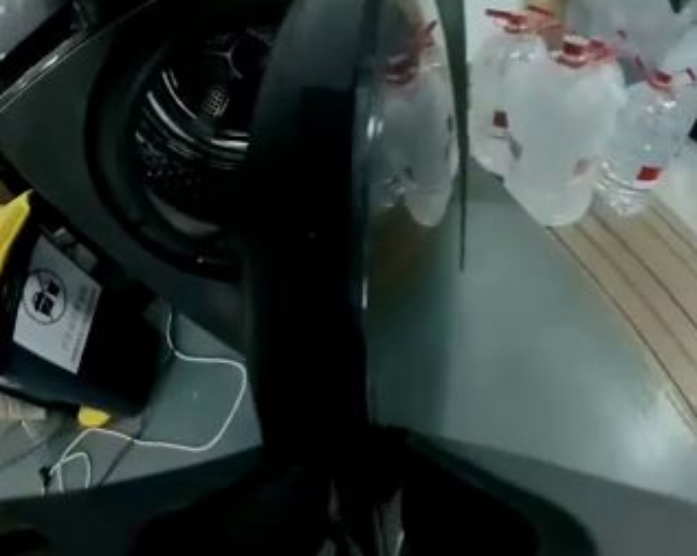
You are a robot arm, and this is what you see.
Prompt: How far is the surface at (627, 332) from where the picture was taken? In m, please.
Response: About 0.694 m.

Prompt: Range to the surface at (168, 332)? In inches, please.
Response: About 37.8 in.

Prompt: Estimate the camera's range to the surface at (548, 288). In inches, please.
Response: About 29.7 in.

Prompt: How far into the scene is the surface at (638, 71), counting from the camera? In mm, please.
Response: About 802 mm.

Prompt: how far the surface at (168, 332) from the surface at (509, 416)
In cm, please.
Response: About 96.0 cm.

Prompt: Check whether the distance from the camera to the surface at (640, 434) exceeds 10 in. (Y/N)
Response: Y.

